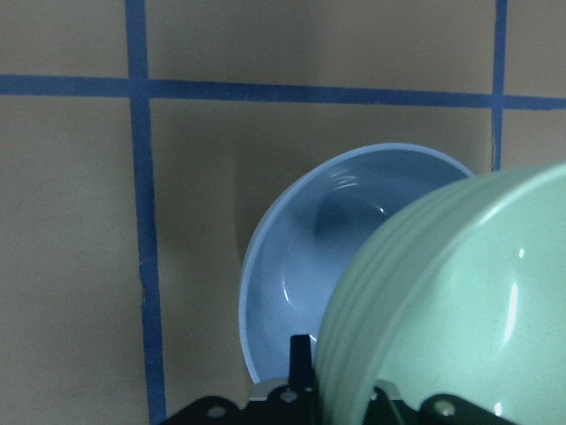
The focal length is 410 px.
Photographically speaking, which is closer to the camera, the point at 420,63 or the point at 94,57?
the point at 94,57

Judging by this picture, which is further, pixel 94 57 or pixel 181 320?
pixel 181 320

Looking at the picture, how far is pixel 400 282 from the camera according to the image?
4.25 inches

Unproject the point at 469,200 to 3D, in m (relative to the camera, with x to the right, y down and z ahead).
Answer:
(0.051, -0.004, 0.113)

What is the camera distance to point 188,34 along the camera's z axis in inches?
8.80

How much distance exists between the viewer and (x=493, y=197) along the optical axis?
4.19 inches

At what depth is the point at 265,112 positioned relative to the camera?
0.241m

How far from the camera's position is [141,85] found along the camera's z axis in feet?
0.719

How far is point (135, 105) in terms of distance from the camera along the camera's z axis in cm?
21.9

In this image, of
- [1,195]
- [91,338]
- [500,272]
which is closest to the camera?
[500,272]

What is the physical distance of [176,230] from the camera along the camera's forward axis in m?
0.233

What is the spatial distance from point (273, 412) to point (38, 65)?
0.199 meters

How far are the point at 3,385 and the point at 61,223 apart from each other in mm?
91

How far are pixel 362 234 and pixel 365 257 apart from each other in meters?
0.122

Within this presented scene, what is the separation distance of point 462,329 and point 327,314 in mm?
76

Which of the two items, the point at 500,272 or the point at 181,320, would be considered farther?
the point at 181,320

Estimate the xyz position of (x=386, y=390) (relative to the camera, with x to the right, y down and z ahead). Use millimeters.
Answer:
(28, 49, 115)

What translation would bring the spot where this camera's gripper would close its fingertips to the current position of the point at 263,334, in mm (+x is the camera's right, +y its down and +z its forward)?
(-25, 8, 62)

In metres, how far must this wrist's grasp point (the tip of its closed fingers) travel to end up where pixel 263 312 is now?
0.076

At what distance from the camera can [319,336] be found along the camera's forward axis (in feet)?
0.444

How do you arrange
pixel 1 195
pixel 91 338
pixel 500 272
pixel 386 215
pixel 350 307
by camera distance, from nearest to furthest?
pixel 350 307 → pixel 500 272 → pixel 1 195 → pixel 91 338 → pixel 386 215

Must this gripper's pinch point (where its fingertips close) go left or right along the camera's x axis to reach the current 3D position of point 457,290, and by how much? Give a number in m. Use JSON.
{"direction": "right", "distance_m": 0.060}

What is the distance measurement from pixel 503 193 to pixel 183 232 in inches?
6.80

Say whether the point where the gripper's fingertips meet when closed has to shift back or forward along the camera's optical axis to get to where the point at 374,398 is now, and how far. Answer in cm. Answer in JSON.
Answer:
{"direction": "back", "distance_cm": 4.9}

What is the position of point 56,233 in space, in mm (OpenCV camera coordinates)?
(-120, 10, 215)

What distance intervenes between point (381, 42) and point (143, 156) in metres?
0.162

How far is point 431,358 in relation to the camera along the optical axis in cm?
17.4
